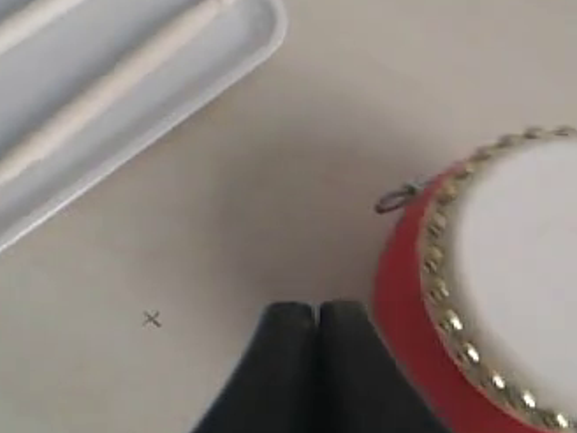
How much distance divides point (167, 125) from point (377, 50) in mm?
124

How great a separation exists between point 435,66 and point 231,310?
0.576 ft

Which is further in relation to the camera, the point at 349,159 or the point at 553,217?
the point at 349,159

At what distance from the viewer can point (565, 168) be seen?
32.2cm

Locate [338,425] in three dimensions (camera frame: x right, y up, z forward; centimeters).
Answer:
(0.5, -2.1, 9.0)

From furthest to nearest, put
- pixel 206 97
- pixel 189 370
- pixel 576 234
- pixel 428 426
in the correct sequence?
pixel 206 97 → pixel 189 370 → pixel 576 234 → pixel 428 426

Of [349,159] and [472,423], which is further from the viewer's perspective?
[349,159]

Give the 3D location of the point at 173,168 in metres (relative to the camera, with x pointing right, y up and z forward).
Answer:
(-0.057, 0.024, 0.426)

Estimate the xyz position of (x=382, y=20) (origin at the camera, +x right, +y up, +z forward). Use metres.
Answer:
(0.053, 0.109, 0.475)

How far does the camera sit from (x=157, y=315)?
0.396 m

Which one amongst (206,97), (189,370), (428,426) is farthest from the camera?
(206,97)

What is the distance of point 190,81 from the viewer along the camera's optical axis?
0.443 m

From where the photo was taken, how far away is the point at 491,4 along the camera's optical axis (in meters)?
0.486

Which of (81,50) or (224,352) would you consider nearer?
(224,352)

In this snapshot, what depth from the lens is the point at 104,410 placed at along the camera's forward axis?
378 mm

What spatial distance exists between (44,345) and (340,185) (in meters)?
0.155

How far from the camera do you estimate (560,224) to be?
1.022 ft

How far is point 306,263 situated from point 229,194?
51mm

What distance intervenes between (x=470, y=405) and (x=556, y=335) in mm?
41

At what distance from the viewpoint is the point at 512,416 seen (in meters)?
0.295

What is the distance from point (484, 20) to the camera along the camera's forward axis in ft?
1.578

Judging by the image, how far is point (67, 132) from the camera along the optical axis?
42.3 cm
